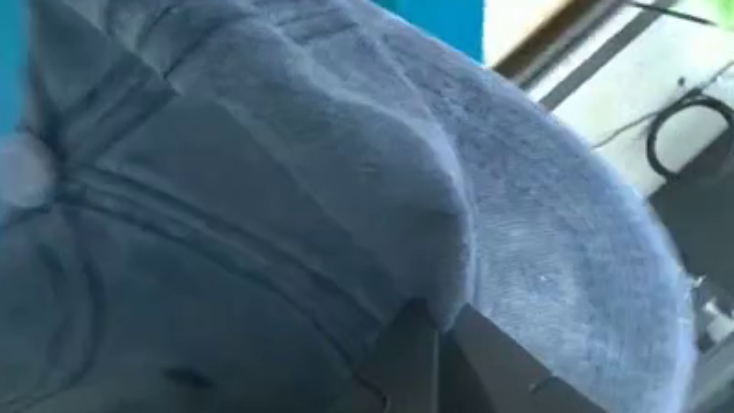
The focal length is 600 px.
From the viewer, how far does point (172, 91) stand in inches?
4.47

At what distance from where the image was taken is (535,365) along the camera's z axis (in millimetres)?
77

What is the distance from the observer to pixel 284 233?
11.1cm

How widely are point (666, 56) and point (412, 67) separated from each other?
6.307ft

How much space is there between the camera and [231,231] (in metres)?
0.113

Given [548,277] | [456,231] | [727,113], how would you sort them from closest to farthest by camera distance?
[456,231] < [548,277] < [727,113]

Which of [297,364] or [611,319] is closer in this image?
[297,364]

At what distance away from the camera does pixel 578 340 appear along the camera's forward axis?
12.5 cm

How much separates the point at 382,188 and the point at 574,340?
0.186 ft

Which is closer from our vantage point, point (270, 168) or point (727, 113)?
point (270, 168)

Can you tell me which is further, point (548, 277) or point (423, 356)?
point (548, 277)

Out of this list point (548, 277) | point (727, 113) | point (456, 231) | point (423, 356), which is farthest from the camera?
point (727, 113)

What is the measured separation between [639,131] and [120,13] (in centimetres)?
199.0

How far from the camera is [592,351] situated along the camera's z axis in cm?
12.7

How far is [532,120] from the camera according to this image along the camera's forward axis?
0.433 ft

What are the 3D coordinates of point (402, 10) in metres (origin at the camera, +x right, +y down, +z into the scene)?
(0.019, -0.101, 0.310)

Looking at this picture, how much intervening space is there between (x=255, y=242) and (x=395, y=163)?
3.1 centimetres

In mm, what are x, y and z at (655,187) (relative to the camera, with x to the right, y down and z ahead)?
(1027, -68, 2104)

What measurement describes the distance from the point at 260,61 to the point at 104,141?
0.037 meters

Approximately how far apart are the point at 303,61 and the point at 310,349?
5.2cm

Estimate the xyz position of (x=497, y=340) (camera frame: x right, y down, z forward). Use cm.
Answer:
(1.9, 1.9, 8.6)

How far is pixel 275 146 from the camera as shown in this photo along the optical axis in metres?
0.106

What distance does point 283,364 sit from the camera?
107 millimetres
